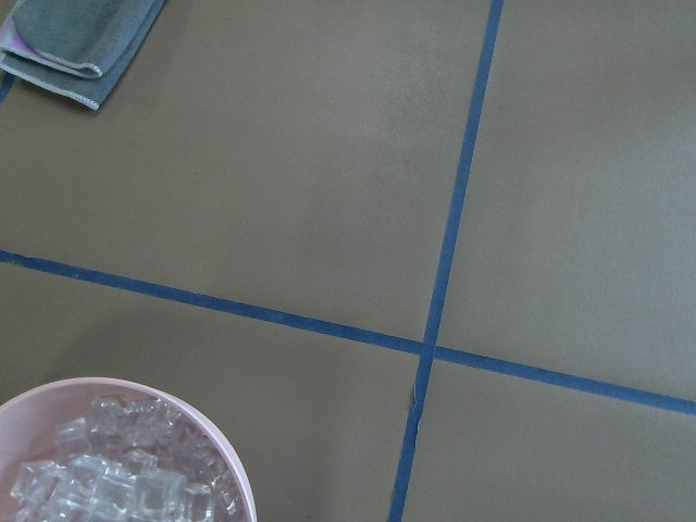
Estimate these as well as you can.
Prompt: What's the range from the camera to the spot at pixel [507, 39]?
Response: Approx. 43.3 centimeters

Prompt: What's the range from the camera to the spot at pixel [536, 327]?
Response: Approx. 39.3 centimeters

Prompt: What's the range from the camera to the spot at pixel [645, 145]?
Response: Approx. 41.4 centimeters

